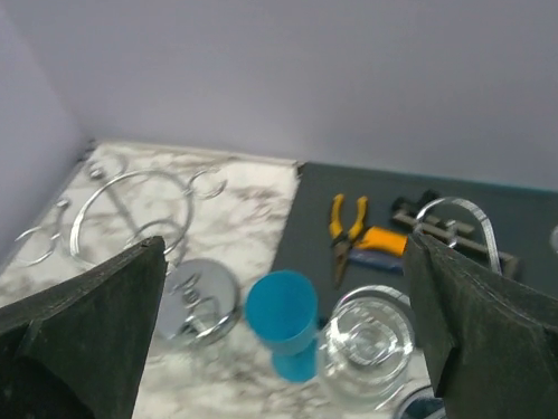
[INFO] true distance the spot at (135, 162) to the spot at (331, 151): 0.410 m
[INFO] the spot at (152, 146) z-depth: 0.947 m
[INFO] larger camera distance the spot at (11, 337) or the spot at (135, 162): the spot at (135, 162)
[INFO] the spot at (298, 158) depth value: 0.856 m
[INFO] viewer distance to the spot at (28, 418): 0.080 m
[INFO] farther object (the spot at (331, 151) | the spot at (101, 130)): the spot at (101, 130)
